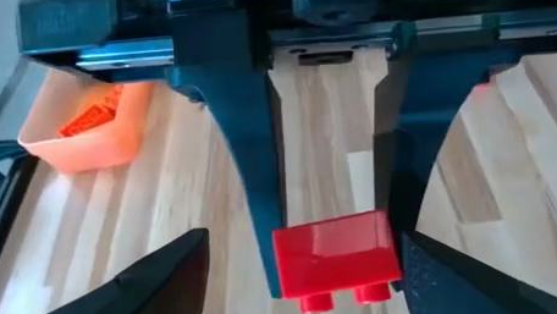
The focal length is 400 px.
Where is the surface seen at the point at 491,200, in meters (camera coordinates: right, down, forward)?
(0.204, 0.042, 0.376)

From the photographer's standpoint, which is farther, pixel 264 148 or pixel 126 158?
pixel 126 158

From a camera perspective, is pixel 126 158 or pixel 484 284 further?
pixel 126 158

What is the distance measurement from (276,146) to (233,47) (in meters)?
0.030

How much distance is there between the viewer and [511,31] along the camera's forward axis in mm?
110

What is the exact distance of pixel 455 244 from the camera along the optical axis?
35.6 centimetres

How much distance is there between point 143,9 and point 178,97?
462 millimetres

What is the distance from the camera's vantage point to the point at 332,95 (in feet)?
1.655

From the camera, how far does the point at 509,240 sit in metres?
0.350

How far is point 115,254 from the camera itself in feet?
1.368

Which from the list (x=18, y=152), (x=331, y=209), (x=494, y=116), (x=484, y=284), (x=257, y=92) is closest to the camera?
(x=484, y=284)

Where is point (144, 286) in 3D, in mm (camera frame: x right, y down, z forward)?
(-24, 23, 69)

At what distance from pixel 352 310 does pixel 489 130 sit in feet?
0.809

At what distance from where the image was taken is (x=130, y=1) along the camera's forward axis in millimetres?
107

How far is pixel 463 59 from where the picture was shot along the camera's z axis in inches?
4.13

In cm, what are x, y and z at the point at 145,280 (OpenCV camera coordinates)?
(-2.5, 2.3, 7.2)

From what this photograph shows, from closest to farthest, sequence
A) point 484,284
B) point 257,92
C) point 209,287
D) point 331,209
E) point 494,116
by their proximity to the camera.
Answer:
point 484,284, point 257,92, point 209,287, point 331,209, point 494,116

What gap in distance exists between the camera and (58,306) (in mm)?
392

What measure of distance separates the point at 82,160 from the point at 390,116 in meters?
0.465

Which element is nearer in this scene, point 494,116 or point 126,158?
point 494,116

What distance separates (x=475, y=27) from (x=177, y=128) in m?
0.453

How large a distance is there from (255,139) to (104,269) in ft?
1.195

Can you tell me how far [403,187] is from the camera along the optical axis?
4.63 inches
